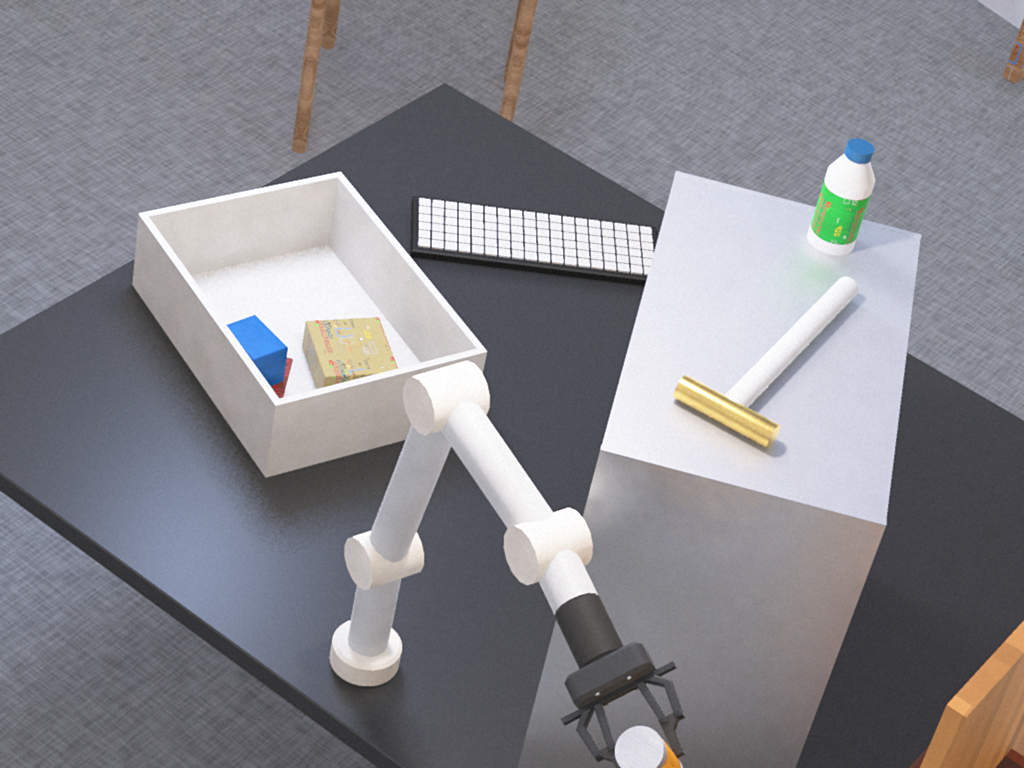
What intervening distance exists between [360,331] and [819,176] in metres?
1.94

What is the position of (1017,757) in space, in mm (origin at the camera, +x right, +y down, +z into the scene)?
(506, 374, 2405)

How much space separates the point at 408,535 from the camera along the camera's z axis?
2.60m

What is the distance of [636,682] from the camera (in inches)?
91.46

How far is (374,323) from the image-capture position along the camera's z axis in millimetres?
3165

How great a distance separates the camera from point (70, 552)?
3729 millimetres

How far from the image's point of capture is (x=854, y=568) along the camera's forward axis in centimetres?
239.4

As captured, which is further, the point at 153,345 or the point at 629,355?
the point at 153,345

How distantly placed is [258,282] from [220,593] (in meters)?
0.59

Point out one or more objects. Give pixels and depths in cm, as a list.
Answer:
- keyboard [531,241]: 341.4 cm
- hammer [765,372]: 246.3 cm

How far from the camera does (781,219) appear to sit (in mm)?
2717

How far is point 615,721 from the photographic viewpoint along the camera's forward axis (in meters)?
2.60

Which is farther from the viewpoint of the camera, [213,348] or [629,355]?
[213,348]

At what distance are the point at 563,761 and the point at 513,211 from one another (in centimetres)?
104.8

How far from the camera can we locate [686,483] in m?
2.37

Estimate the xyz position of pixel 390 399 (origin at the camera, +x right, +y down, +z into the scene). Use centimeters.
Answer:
(-15.2, 1.9, 300.9)

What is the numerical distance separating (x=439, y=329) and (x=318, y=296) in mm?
222

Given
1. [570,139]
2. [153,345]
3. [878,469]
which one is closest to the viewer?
[878,469]
